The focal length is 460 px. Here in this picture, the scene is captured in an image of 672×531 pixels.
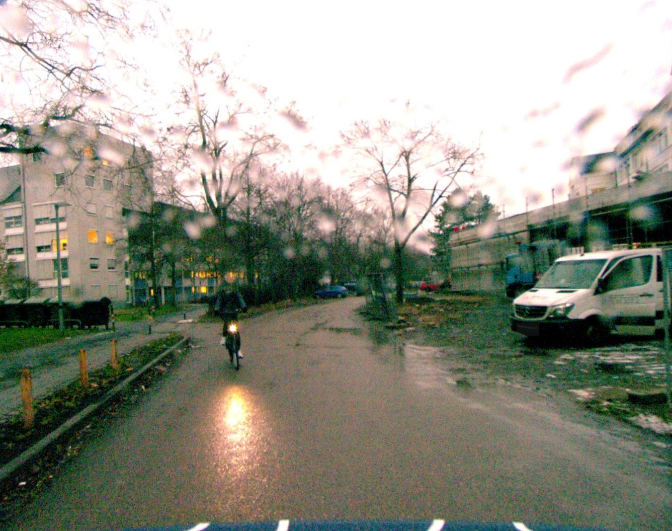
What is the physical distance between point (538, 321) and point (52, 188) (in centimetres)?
5154

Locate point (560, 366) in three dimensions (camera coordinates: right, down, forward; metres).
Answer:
(4.41, 2.04, 9.62)

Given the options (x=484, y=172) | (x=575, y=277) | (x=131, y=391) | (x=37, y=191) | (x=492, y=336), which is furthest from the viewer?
(x=37, y=191)

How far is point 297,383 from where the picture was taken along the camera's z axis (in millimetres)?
8074

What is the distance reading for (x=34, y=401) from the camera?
6.06 metres

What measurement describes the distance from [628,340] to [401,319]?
967 centimetres

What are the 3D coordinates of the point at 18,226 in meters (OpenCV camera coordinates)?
(-35.91, -4.38, 48.19)

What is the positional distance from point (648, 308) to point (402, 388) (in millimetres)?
6440

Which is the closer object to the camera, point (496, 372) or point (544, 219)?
point (496, 372)

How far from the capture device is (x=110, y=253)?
50.3 meters

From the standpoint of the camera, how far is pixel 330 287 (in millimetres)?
53910

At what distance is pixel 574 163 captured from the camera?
82.3 metres

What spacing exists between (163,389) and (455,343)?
8.29 m

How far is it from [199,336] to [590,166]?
76218mm

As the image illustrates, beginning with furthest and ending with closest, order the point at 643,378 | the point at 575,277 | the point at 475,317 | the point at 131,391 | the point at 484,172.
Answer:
1. the point at 484,172
2. the point at 475,317
3. the point at 575,277
4. the point at 643,378
5. the point at 131,391

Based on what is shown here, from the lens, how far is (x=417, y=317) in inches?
805

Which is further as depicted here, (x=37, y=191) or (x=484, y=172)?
(x=37, y=191)

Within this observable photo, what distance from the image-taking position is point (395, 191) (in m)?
26.4

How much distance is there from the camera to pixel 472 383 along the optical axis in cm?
803

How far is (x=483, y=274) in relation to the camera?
38.9 metres

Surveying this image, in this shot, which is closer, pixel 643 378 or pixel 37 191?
pixel 643 378

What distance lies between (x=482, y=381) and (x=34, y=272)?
176 feet

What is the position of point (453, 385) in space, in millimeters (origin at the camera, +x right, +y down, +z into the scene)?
(1955, 2063, 7996)
